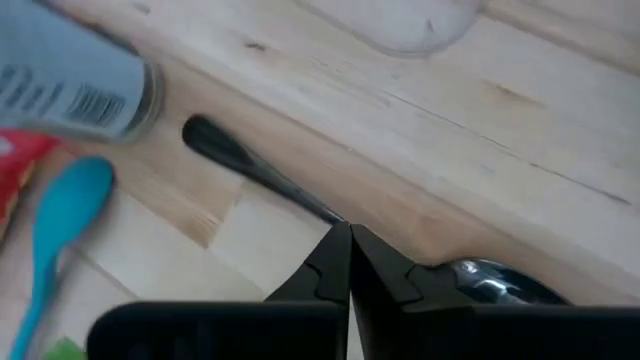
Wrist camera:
From the tips of the fingers, how far forward along the approach axis is the can @ column 69, row 85? I need it in cm. Roughly is fine.
4 centimeters.
The distance from the gripper fingertips to the dark spoon @ column 250, row 164 is what? I need it in cm. Roughly is fine.
7 centimeters.
How far must the end effector travel sideways and vertically to aim directly at the can @ column 69, row 85? I need it in cm. Roughly is fine.
Left by 11 centimeters / up by 5 centimeters.
